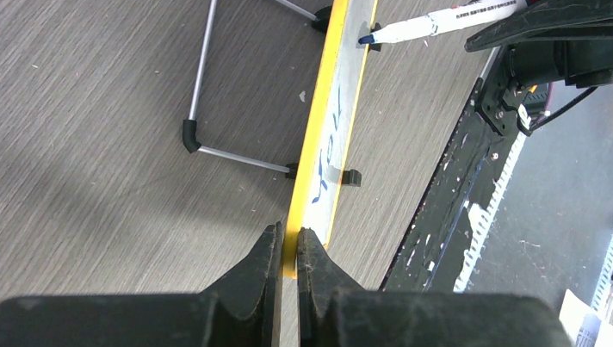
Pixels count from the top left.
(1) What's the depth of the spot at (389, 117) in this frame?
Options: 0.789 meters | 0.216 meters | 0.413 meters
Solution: 0.413 meters
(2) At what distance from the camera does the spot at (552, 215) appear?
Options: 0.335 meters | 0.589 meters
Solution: 0.589 meters
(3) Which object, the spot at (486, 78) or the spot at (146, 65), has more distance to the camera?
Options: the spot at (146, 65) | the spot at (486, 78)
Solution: the spot at (486, 78)
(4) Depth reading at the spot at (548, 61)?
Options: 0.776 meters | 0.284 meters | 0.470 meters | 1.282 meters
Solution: 0.470 meters
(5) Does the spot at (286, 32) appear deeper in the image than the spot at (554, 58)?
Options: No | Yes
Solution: No
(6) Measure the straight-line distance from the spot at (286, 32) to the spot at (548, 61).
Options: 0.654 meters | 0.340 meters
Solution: 0.340 meters
